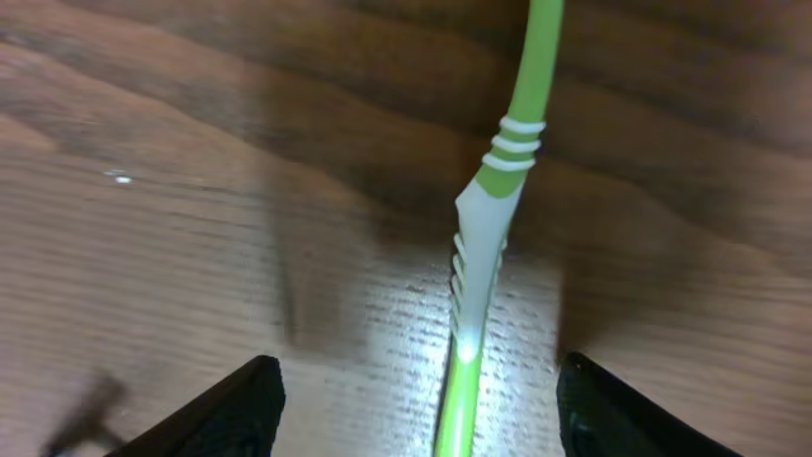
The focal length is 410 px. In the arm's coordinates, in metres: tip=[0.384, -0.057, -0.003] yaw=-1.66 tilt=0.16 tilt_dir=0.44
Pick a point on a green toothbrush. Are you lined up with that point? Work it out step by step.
Green toothbrush: pixel (489, 197)
Where the gripper would land: (408, 350)
Offset right in the picture ≈ 0.017 m
Offset up in the picture ≈ 0.042 m
Picture right, in the arm's axes = (cos(yaw), sin(yaw)) = (cos(-1.66), sin(-1.66)) = (-0.089, -0.996)
Picture up, in the arm's axes = (-sin(yaw), cos(yaw)) = (0.996, -0.089)
Move = offset right * picture right + offset up * picture up = 0.017 * (-0.089, -0.996) + 0.042 * (0.996, -0.089) = (0.040, -0.021) m
New position = tip + move = (0.384, -0.057) + (0.040, -0.021) = (0.424, -0.078) m
Distance to move = sqrt(0.040^2 + (-0.021)^2) = 0.045 m
Lined up (within 0.02 m)? 0.045 >= 0.02, so no
